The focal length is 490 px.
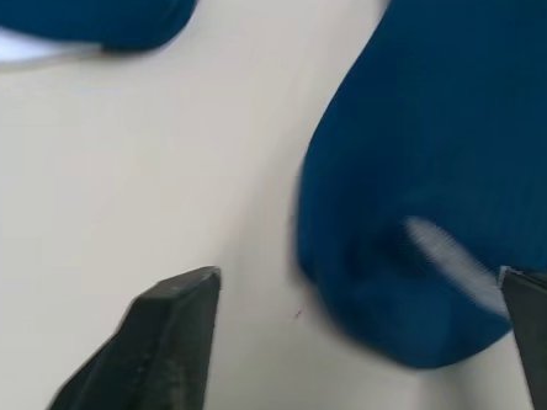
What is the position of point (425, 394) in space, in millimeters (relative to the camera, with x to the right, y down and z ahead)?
(35, 44, 107)

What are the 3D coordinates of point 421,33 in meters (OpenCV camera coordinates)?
(0.051, -0.059, 0.167)

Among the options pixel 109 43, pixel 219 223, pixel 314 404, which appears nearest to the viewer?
pixel 314 404

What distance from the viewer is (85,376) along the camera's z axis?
6.5cm

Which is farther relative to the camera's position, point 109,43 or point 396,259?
point 109,43

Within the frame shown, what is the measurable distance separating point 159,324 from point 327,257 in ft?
0.19

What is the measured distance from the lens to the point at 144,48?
0.596ft

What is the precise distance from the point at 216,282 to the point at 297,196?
4.8 centimetres

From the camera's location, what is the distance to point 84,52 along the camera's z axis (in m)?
0.18

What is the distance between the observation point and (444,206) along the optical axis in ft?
0.41

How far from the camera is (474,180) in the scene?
0.13 meters

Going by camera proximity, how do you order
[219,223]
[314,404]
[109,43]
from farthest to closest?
[109,43]
[219,223]
[314,404]

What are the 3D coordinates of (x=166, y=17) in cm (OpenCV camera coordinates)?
(-3.8, -6.8, 18.5)

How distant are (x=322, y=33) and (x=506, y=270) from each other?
0.407ft

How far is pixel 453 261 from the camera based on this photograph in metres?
0.12

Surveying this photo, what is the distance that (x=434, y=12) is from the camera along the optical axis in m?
0.17

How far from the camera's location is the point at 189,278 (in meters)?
0.09

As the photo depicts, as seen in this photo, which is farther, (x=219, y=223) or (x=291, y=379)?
(x=219, y=223)

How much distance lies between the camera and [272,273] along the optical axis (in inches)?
4.95

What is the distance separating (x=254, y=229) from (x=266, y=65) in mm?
70

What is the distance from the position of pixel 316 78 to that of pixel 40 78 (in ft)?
0.30

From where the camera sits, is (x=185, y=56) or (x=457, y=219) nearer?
(x=457, y=219)

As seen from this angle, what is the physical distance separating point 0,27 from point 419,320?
170 millimetres
